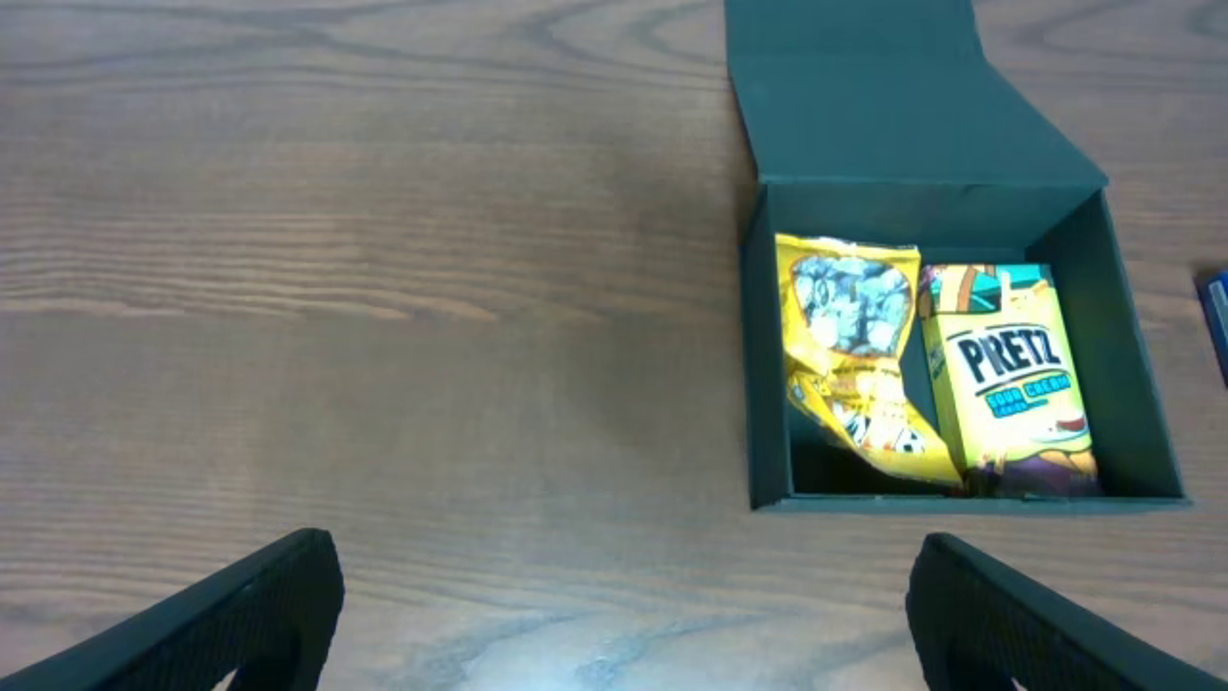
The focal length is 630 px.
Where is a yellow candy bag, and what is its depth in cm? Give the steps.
Location: (847, 281)
Opposite edges: (838, 241), (880, 470)
Apparent size = √((880 − 838)² + (470 − 241)²) = 233 px
Actual size ≈ 14.4 cm
Depth = focal length × actual size / apparent size = 630 × 14.4 / 233 = 38.9 cm
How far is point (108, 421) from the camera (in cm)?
40.4
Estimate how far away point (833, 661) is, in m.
0.351
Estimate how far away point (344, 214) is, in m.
0.449
